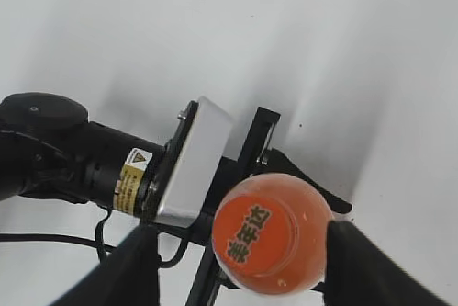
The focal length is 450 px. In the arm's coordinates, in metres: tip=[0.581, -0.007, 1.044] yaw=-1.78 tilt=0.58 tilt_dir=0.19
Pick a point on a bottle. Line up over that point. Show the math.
Bottle: at (273, 219)
Where the gripper would land: (270, 248)
Gap right in the picture ≈ 0.001 m
Gap up in the picture ≈ 0.010 m
Picture right, in the arm's axes = (cos(yaw), sin(yaw)) = (cos(-1.78), sin(-1.78)) = (-0.208, -0.978)
Picture up, in the arm's axes = (-sin(yaw), cos(yaw)) = (0.978, -0.208)
Move = gap right * picture right + gap up * picture up = 0.001 * (-0.208, -0.978) + 0.010 * (0.978, -0.208) = (0.010, -0.003) m
New position = tip + move = (0.581, -0.007) + (0.010, -0.003) = (0.591, -0.010) m
Length of the move = sqrt(0.010^2 + (-0.003)^2) = 0.010 m
Lined up before moving (within 0.02 m)? 0.010 < 0.02, so yes
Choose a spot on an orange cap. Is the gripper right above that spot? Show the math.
Orange cap: at (254, 225)
Where the gripper would land: (270, 248)
Gap right in the picture ≈ -0.006 m
Gap up in the picture ≈ 0.008 m
Picture right, in the arm's axes = (cos(yaw), sin(yaw)) = (cos(-1.78), sin(-1.78)) = (-0.208, -0.978)
Picture up, in the arm's axes = (-sin(yaw), cos(yaw)) = (0.978, -0.208)
Move = gap right * picture right + gap up * picture up = -0.006 * (-0.208, -0.978) + 0.008 * (0.978, -0.208) = (0.009, 0.004) m
New position = tip + move = (0.581, -0.007) + (0.009, 0.004) = (0.590, -0.003) m
Length of the move = sqrt(0.009^2 + 0.004^2) = 0.010 m
Lined up (within 0.02 m)? 0.010 < 0.02, so yes
